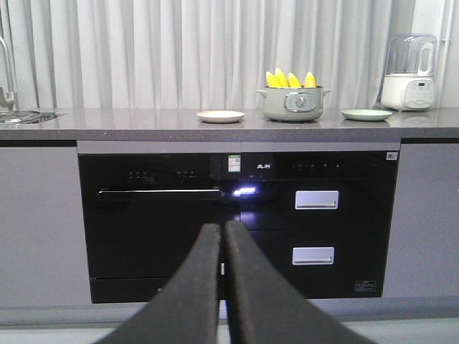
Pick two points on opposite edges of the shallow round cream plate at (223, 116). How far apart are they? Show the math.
Physical span: about 17.4 cm
Edges: (198, 116), (242, 116)
Span in pixels = 242 - 198 = 44 px
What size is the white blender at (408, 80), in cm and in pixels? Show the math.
Physical span: about 36.0 cm
Edges: (408, 34), (408, 110)
Span in pixels = 110 - 34 = 76 px
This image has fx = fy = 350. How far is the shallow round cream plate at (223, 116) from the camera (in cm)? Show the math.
Distance = focal length * physical span / span in pixels = 350 * 17.4 / 44 = 138.4 cm
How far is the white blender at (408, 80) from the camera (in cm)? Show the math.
Distance = focal length * physical span / span in pixels = 350 * 36.0 / 76 = 165.8 cm
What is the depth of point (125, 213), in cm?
132.9
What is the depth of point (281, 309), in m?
0.069
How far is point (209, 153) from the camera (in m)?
1.293
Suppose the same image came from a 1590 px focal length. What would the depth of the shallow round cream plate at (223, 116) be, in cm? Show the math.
Distance = focal length * physical span / span in pixels = 1590 * 17.4 / 44 = 628.8 cm
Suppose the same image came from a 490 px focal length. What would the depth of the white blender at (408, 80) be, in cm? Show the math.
Distance = focal length * physical span / span in pixels = 490 * 36.0 / 76 = 232.1 cm
